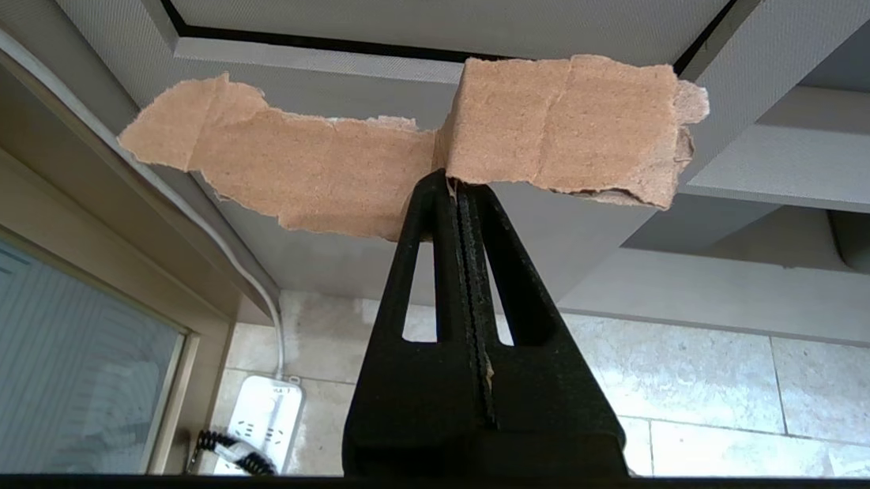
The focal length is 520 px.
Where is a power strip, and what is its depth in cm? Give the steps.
Position in the image: (268, 407)
Endpoints: (233, 413), (295, 430)
Size in the image = √((295 - 233)² + (430 - 413)²) = 64 px
Actual size ≈ 9.2 cm
Distance = focal length · actual size / size in the image = 520 · 9.2 / 64 = 74.8 cm
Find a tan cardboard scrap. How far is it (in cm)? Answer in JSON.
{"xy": [566, 126], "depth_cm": 10.0}
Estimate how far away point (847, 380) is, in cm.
75.4
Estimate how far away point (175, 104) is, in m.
0.137
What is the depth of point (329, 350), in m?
0.771
